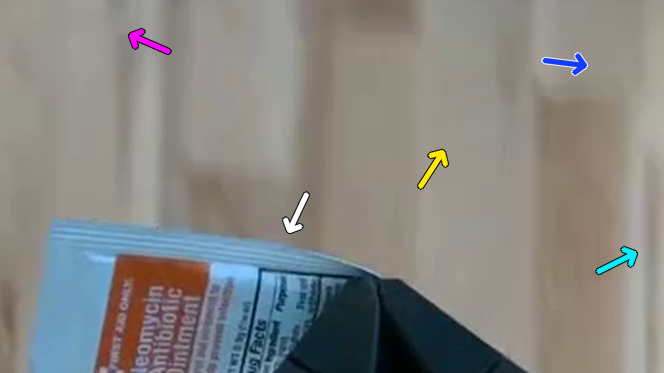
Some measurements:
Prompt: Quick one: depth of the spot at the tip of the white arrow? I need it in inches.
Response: 8 inches

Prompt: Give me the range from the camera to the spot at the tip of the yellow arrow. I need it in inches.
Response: 9 inches

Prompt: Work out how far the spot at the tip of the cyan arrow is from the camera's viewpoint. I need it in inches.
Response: 9 inches

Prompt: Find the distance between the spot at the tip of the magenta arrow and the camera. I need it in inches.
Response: 8 inches

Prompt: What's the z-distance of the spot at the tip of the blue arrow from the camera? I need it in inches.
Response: 9 inches

